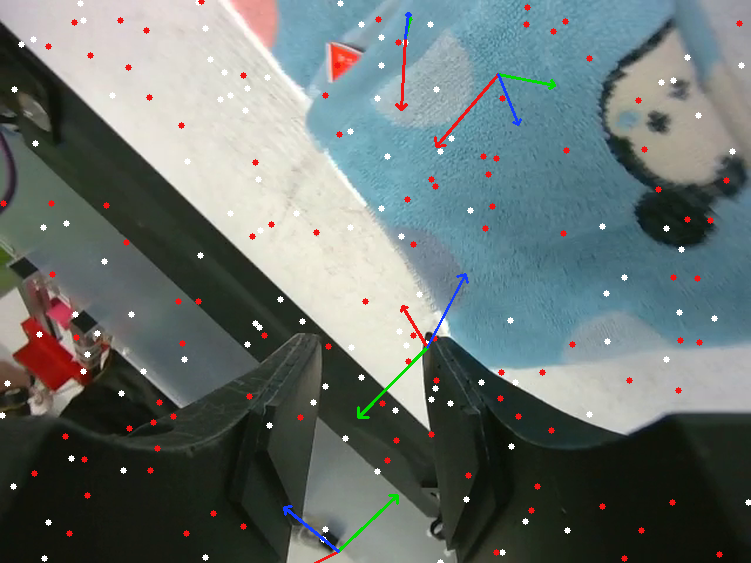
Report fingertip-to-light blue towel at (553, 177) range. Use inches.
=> 3.0
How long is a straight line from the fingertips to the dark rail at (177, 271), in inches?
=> 12.1
